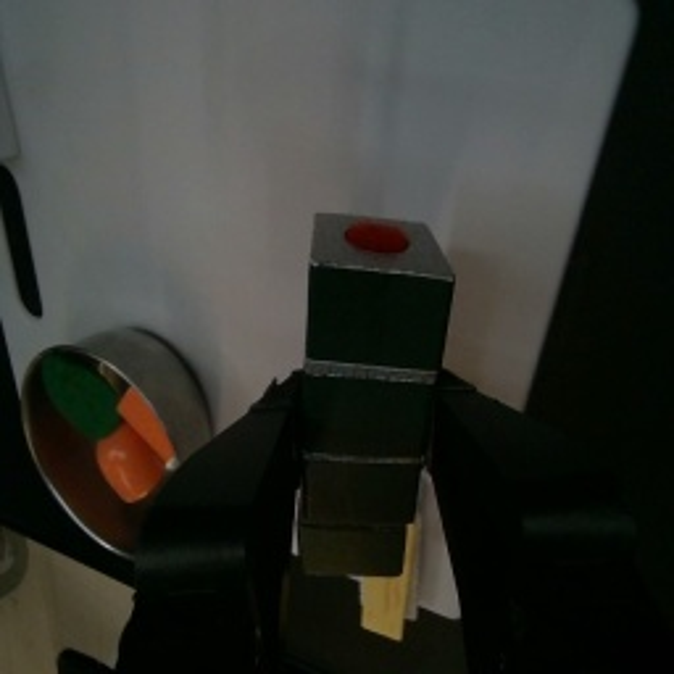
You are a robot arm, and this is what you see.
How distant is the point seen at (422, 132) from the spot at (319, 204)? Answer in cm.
5.4
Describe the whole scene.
In a dimly lit view, two black gripper fingers hold a dark, stacked block-like object with a red circle on its top. Behind it is a pale, smooth surface with dark areas around it. To the left, a round metal container holds green and orange items.
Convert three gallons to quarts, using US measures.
12 quarts
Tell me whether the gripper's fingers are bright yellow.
No, they're black.
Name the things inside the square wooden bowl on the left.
The container on the left is actually a round metal one, and it holds green and orange objects.
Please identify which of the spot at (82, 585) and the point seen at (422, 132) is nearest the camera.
point seen at (422, 132)
